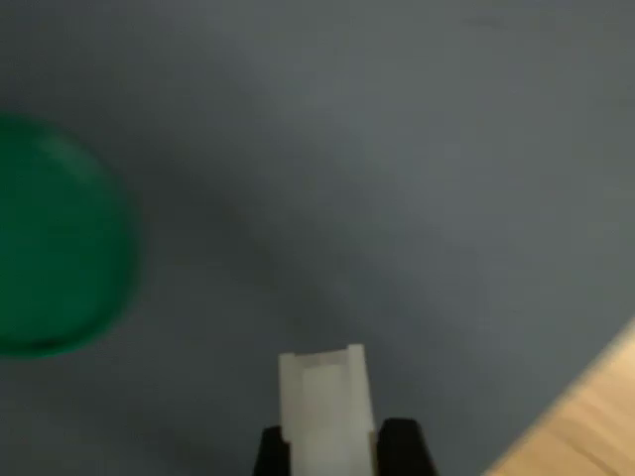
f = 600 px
**Question:** Tell me whether the white terminal near [326, 402] is closer to the camera than the spot at pixel [217, 418].
[1] Yes [2] No
**Answer:** 1

**Question:** Can you estimate how far the white terminal near [326, 402] is from the lid near [55, 239]?
[1] 30.2 centimetres [2] 14.6 centimetres
**Answer:** 2

**Question:** Tell me the distance from the viewpoint to the lid near [55, 239].
[1] 10.0 centimetres [2] 20.8 centimetres
**Answer:** 2

**Question:** The spot at pixel [376, 331] is how far from the camera?
[1] 13.1 centimetres [2] 22.7 centimetres [3] 7.6 centimetres [4] 4.4 centimetres
**Answer:** 2

